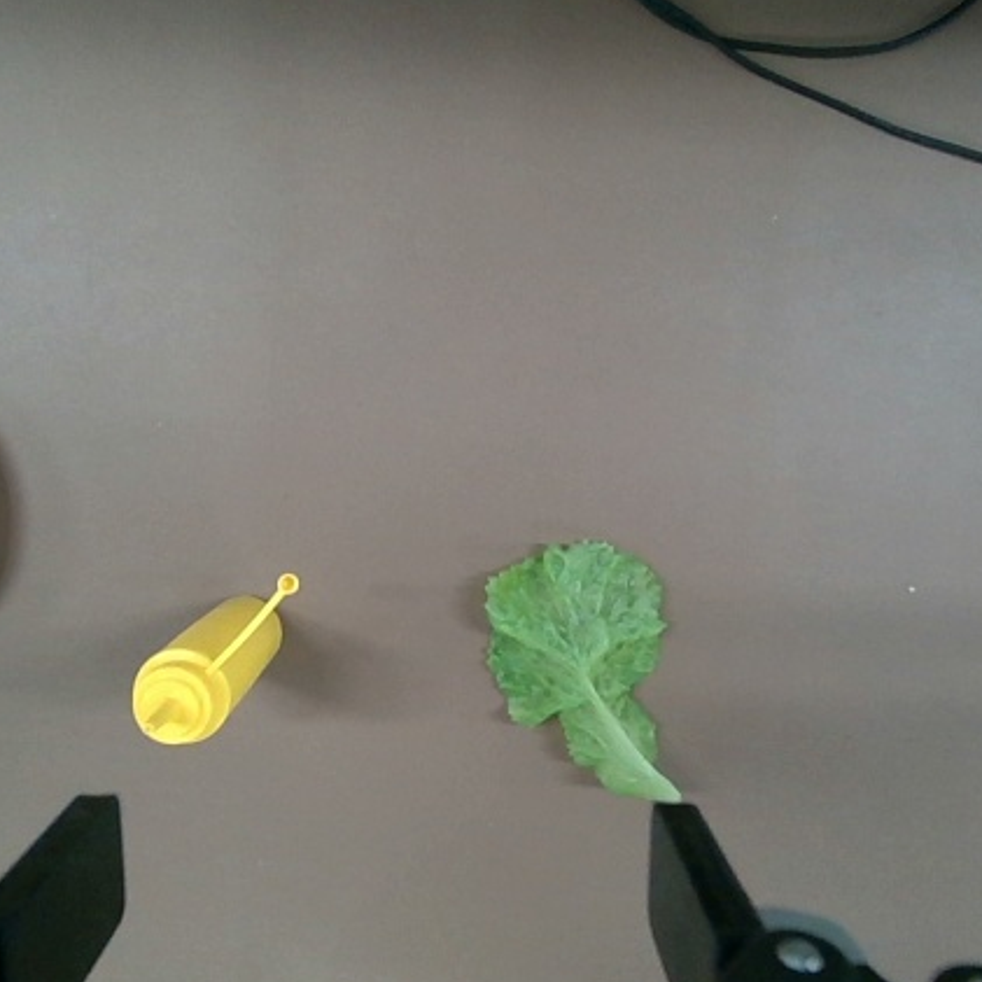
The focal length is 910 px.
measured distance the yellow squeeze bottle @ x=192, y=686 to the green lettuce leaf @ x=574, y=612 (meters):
0.24
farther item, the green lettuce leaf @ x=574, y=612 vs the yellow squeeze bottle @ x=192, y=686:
green lettuce leaf
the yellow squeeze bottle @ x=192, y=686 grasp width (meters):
0.04
